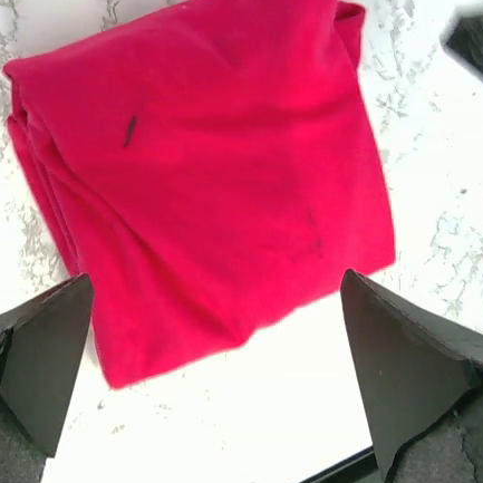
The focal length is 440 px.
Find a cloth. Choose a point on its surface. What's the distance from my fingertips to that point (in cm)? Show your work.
Where the fingertips would meet: at (214, 284), depth ≈ 14.9 cm
Cloth: at (194, 141), depth ≈ 24.6 cm
Forward = object depth − fingertip depth = 24.6 − 14.9 = 9.7 cm
Right of the fingertips ≈ -1.2 cm
Down from the fingertips ≈ -6.8 cm
Straight-line distance = √(forward² + right² + down²) = √(9.7² + (-1.2)² + (-6.8)²) = 11.9 cm
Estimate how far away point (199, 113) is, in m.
0.241
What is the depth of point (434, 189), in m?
0.363
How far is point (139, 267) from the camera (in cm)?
24.4
